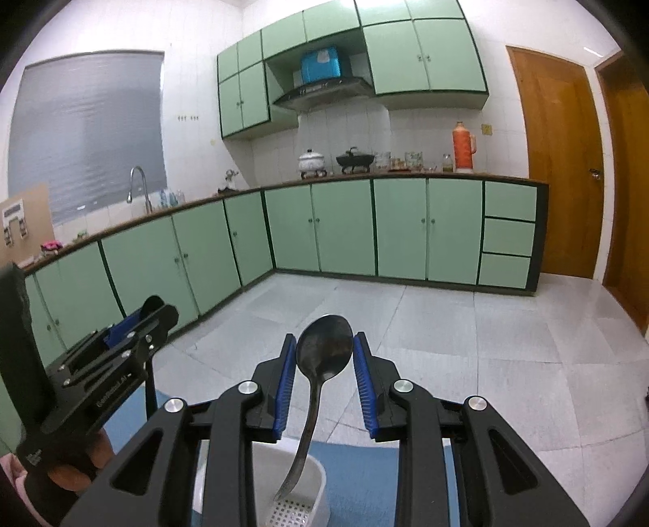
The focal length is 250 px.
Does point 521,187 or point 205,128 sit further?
point 205,128

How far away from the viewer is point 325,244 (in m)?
1.911

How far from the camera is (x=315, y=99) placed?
170.8 cm

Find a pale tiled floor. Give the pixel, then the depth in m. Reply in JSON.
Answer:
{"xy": [446, 332], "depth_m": 1.179}

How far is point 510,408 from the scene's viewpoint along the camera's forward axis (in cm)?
65.1

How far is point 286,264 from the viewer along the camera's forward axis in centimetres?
217.3

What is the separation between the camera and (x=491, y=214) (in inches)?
49.36

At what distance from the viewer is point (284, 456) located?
136mm

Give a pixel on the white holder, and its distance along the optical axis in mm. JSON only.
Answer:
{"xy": [308, 482], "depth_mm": 118}

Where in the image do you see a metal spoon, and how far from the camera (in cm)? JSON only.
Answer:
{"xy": [323, 350], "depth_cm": 12.5}

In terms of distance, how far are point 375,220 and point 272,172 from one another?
1428 millimetres

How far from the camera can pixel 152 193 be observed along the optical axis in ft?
5.096

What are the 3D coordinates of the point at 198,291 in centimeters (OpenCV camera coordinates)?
(-82.8, 9.9, 149.3)

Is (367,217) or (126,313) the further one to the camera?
(367,217)

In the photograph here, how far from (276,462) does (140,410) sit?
1.059 feet

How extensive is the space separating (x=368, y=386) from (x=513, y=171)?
2.220 metres

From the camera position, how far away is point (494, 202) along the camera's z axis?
1.214 meters

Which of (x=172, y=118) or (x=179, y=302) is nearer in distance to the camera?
(x=179, y=302)

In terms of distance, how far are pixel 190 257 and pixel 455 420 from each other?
1.635 metres

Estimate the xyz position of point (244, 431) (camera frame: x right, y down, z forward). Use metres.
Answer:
(-0.024, 0.046, 0.061)
